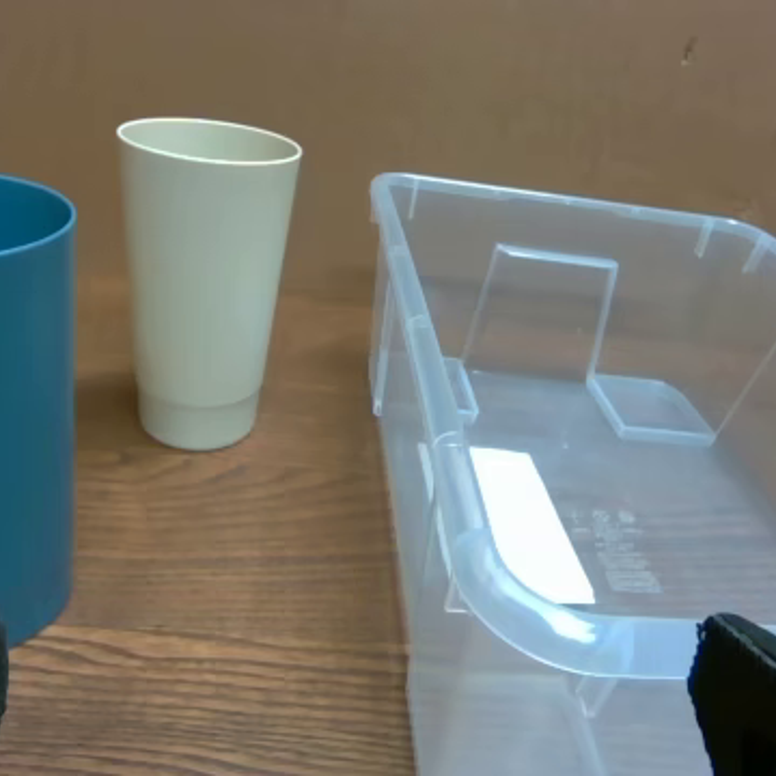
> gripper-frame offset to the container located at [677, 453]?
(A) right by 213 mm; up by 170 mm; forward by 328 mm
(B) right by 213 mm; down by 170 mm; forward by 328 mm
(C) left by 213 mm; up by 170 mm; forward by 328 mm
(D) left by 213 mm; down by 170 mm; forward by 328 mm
B
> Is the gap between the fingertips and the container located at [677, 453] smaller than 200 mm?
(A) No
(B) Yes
A
